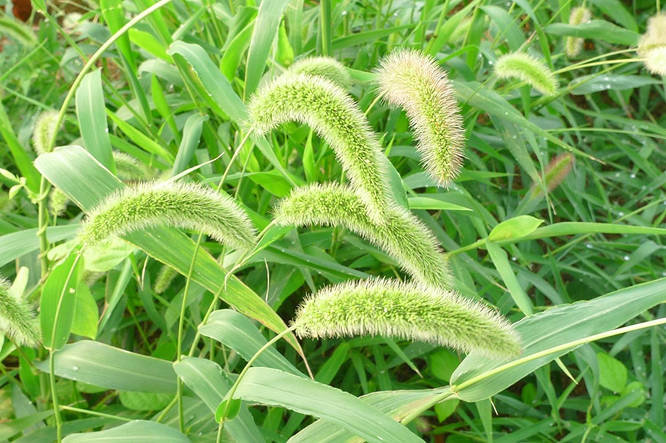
* **true width of the small green leaf @ x=515, y=228:** 10 mm
* **the small green leaf @ x=515, y=228 real-world length:** 29 mm
* **the small green leaf @ x=515, y=228 depth (from camera):** 431 mm
